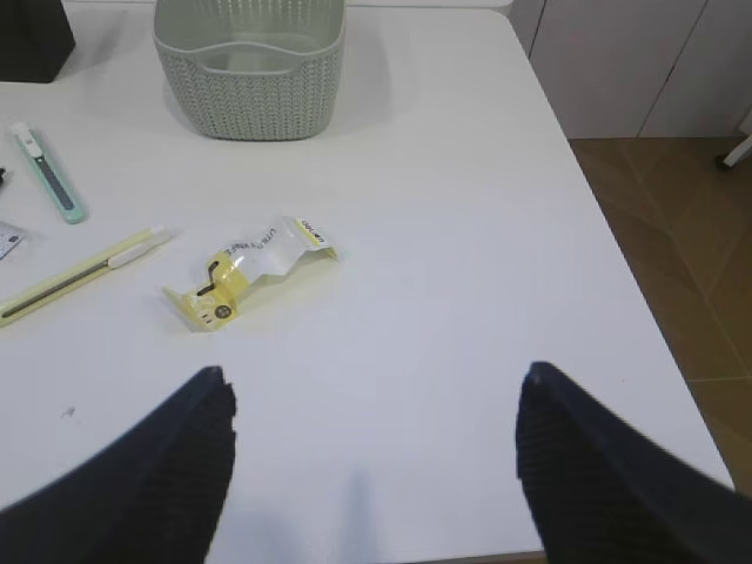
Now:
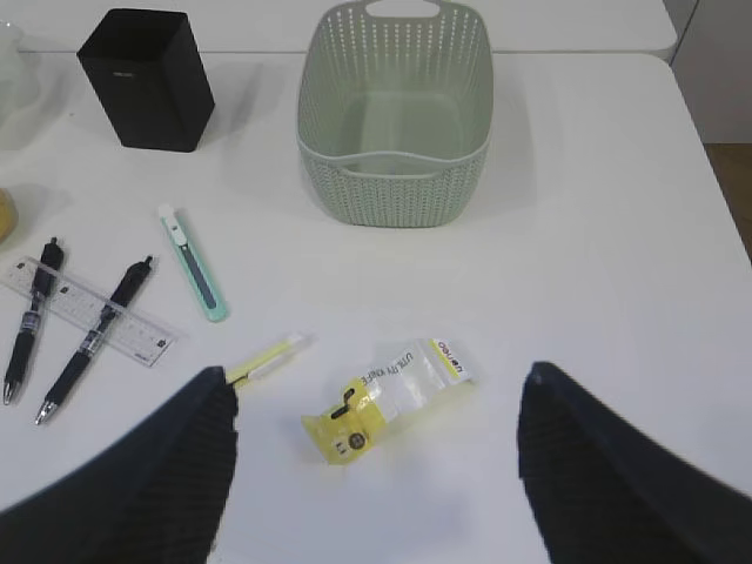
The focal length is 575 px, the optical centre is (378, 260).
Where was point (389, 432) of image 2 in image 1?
[255, 301]
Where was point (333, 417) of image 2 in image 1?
[199, 294]
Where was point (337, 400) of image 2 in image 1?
[204, 280]
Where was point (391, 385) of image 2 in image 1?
[256, 257]
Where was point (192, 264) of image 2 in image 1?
[48, 174]
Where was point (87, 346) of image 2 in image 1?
out of view
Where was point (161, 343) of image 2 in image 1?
[13, 239]
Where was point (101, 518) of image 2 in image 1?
on the gripper
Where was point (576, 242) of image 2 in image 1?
[427, 149]
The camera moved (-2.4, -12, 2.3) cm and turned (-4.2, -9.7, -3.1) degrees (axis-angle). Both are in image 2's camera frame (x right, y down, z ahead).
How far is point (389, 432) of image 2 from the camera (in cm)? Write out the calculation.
Match in image 1: (255, 301)
Lens distortion: small
With the camera's turn undone = (255, 301) rotated by (4.2, 9.7, 3.1) degrees = (353, 254)
Disparity in y = 254 - 432 = -178 px
Pixels from centre = 254 - 260 = -6 px
Depth = (focal length * move down - pixels from centre * move ahead) / disparity = (575 * (-12) - (-6) * 2.3) / (-178) = (-6900 - (-13.8)) / (-178) = -6886.2 / (-178) = 38.7 cm
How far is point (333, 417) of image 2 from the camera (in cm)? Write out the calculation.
Match in image 1: (199, 294)
Lens distortion: small
With the camera's turn undone = (199, 294) rotated by (4.2, 9.7, 3.1) degrees = (301, 244)
Disparity in y = 244 - 417 = -173 px
Pixels from centre = 244 - 260 = -16 px
Depth = (focal length * move down - pixels from centre * move ahead) / disparity = (575 * (-12) - (-16) * 2.3) / (-173) = (-6900 - (-36.8)) / (-173) = -6863.2 / (-173) = 39.7 cm
